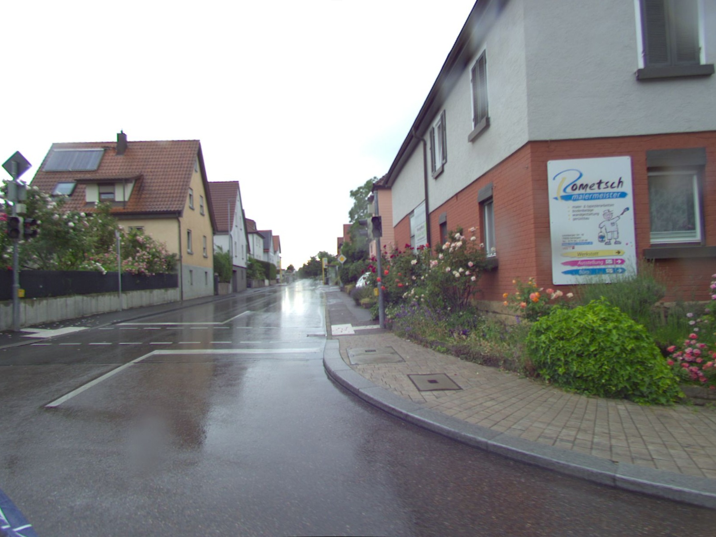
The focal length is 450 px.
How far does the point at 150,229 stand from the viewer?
84.0 ft

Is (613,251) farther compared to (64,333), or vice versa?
(64,333)

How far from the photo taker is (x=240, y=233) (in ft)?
148

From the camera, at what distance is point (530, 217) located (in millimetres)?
7661

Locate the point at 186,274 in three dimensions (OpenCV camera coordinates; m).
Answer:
(-10.58, 0.36, 27.15)

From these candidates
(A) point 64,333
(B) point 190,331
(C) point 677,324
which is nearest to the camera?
(C) point 677,324

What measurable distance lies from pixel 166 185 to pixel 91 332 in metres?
16.9

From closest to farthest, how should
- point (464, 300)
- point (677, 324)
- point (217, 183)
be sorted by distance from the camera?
point (677, 324), point (464, 300), point (217, 183)

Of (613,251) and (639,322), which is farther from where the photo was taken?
(613,251)

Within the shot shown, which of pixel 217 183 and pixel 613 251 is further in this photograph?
pixel 217 183

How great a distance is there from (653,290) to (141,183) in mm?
27715

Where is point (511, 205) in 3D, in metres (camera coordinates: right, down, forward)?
(2.83, -1.14, 8.39)

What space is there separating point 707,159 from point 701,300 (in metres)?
2.17

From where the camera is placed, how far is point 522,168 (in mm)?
7847

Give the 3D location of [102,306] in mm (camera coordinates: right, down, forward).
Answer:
(-9717, 1406, 16604)

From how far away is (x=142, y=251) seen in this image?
21777 millimetres

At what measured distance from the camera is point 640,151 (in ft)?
24.2

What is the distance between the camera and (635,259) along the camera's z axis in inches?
287

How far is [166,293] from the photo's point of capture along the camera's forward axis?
23.6 metres

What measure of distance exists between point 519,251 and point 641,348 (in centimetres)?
324

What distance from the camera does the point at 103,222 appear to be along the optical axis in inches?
891

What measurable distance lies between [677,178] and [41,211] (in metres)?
15.4

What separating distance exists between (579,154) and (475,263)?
2.64m
